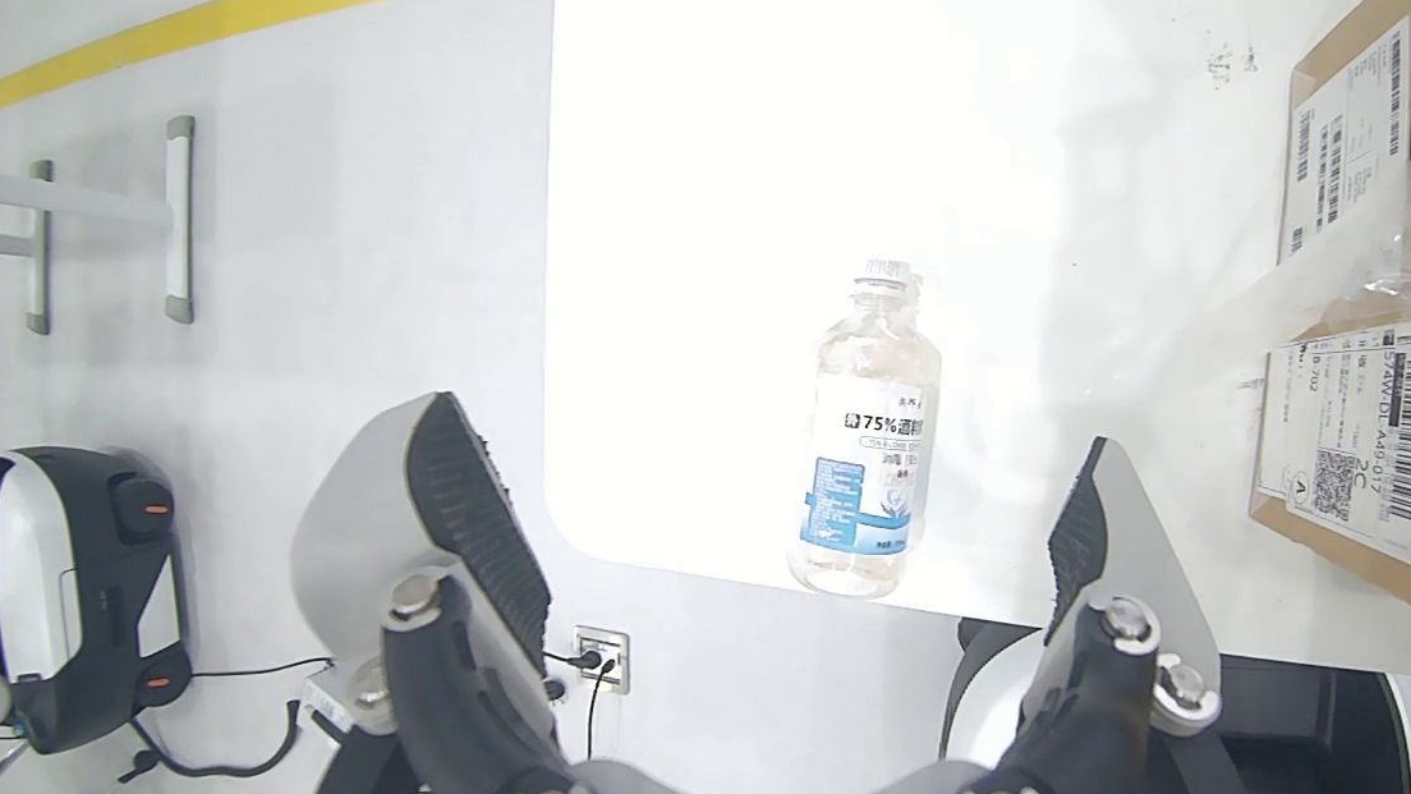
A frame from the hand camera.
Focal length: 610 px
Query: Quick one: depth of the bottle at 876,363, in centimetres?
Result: 31.3 cm
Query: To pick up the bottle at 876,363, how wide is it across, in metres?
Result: 0.066 m
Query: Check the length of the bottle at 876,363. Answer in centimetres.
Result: 17.8 cm
